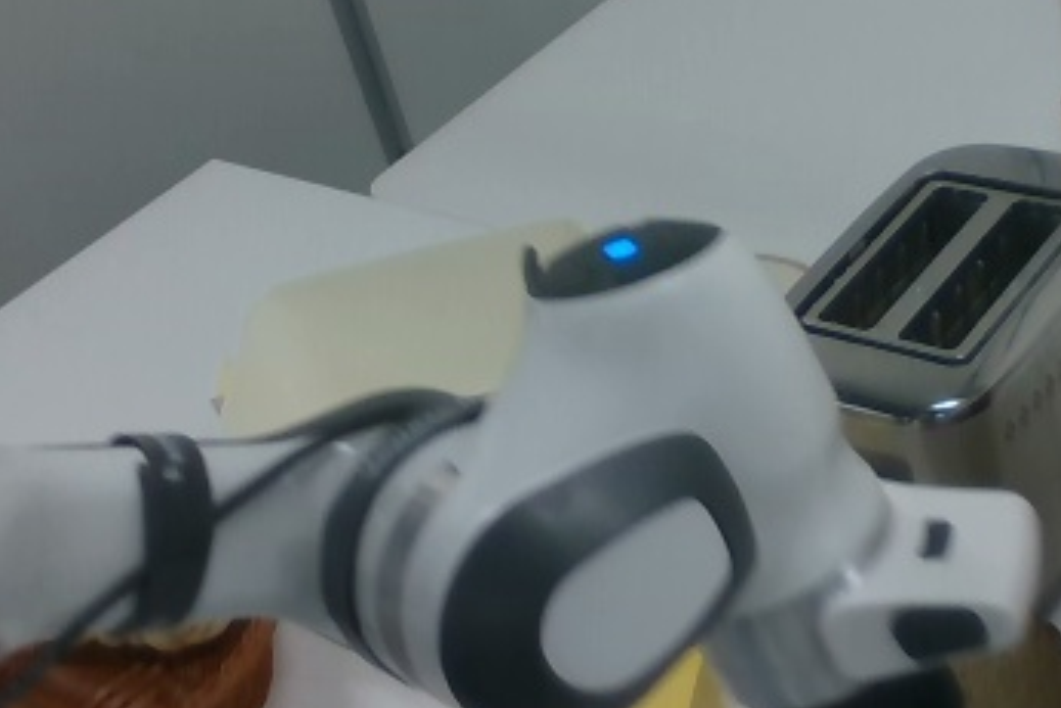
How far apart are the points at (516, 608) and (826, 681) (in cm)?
14.0
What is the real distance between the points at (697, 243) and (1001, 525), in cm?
15.3
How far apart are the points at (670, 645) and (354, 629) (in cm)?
11.6
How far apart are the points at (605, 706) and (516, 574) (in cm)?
5.4
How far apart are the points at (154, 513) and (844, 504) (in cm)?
23.3
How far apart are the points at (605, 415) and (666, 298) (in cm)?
4.2
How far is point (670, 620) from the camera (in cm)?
58.8
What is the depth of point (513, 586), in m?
0.567
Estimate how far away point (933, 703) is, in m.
0.684
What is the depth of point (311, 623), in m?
0.662
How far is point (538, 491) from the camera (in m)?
0.580
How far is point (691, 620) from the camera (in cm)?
59.3
